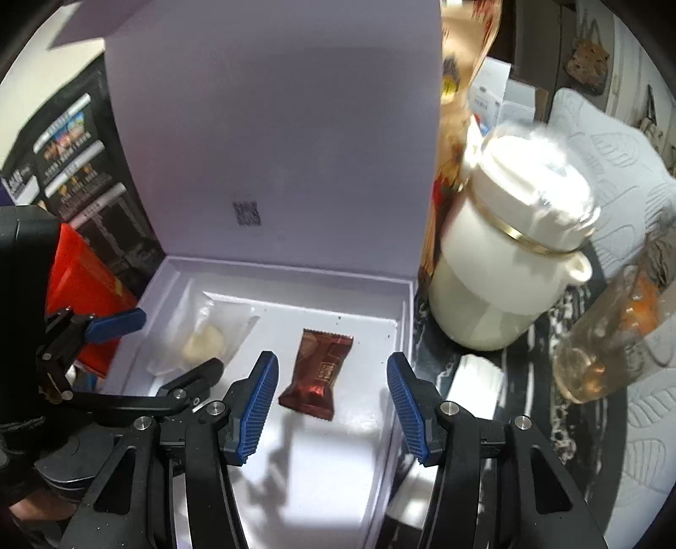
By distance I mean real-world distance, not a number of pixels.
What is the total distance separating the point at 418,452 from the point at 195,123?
0.190m

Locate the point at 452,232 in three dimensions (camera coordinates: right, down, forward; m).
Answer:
(0.071, -0.033, 0.141)

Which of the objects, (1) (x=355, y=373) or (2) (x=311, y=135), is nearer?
(2) (x=311, y=135)

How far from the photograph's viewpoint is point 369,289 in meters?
0.183

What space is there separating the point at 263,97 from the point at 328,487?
0.239 meters

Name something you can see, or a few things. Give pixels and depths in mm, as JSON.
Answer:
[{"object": "raised lid", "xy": [275, 126], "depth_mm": 112}, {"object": "brown sachet", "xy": [319, 376], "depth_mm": 185}]

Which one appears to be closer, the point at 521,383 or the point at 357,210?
the point at 357,210

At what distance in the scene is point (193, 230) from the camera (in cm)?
17.9

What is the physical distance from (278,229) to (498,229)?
12.9cm

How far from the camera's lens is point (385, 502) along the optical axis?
0.318 feet

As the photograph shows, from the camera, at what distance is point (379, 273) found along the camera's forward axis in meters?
0.171

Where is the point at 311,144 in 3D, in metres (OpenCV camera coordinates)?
(-0.011, -0.072, 0.116)

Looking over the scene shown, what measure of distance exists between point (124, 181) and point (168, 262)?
0.304 feet

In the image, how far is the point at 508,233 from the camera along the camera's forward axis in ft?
0.344

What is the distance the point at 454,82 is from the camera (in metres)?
0.083

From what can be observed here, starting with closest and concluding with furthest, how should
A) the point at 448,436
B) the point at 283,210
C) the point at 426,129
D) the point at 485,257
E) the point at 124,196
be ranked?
the point at 448,436
the point at 426,129
the point at 485,257
the point at 283,210
the point at 124,196

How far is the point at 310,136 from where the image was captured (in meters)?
0.113

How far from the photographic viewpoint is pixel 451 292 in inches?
6.33
